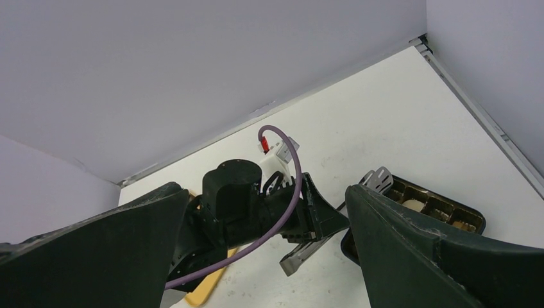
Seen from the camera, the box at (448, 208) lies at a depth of 481mm.
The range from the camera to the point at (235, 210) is 337mm.
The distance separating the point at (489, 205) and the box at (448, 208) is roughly 87mm.
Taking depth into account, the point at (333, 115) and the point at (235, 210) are 509mm apart.
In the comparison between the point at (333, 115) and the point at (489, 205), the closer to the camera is the point at (489, 205).
